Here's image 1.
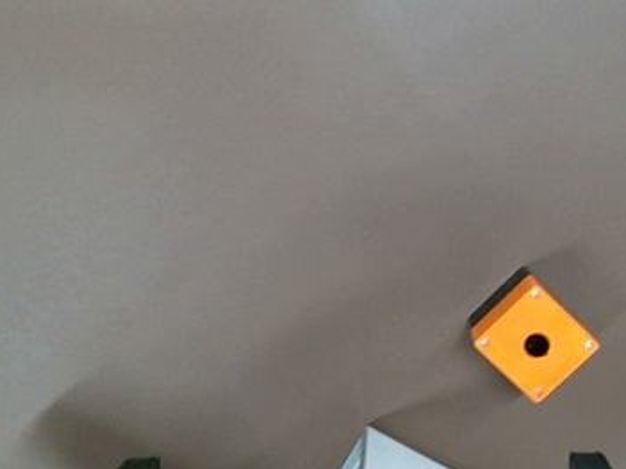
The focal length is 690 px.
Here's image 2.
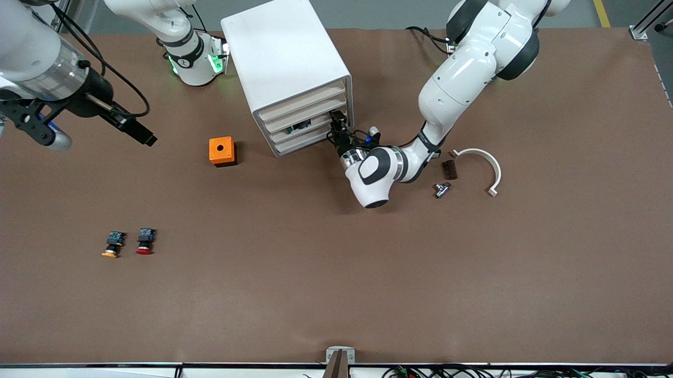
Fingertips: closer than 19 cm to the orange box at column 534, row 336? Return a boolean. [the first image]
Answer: false
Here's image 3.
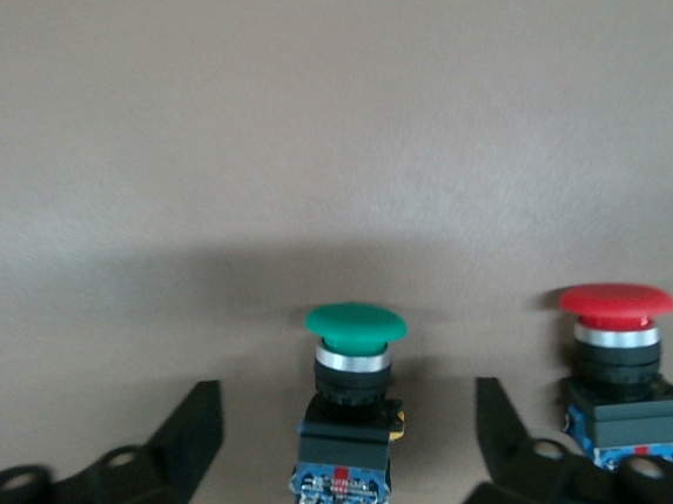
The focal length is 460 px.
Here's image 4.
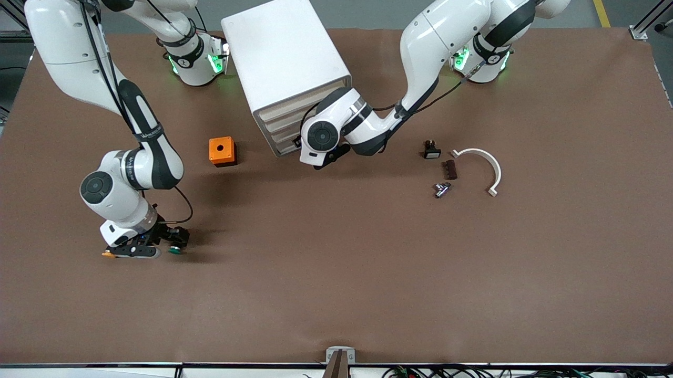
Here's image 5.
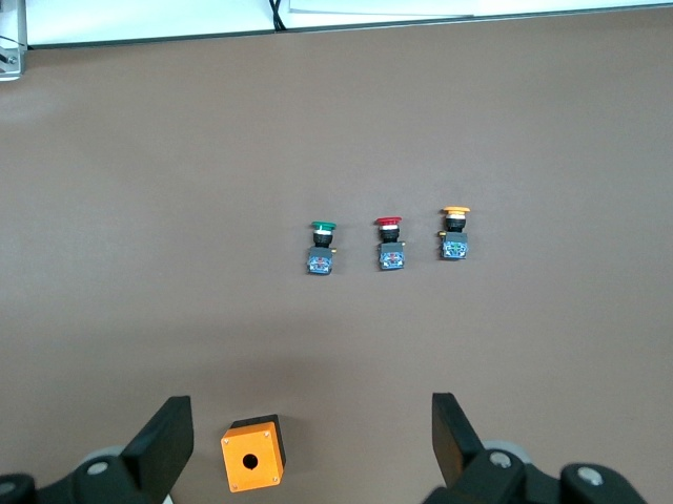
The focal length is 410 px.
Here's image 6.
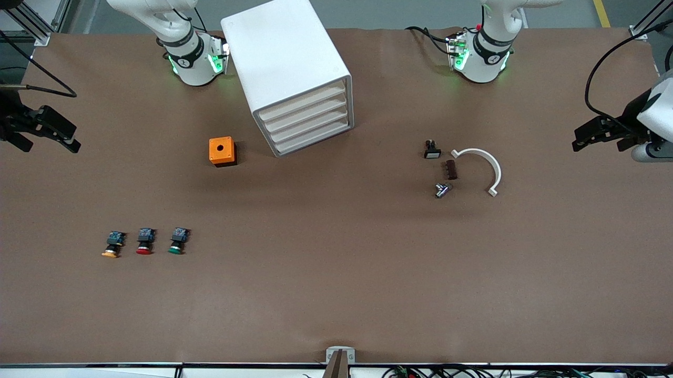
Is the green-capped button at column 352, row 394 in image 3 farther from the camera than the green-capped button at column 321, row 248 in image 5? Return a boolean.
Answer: false
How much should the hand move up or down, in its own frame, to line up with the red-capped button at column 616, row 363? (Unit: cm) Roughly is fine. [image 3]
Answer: 1 up
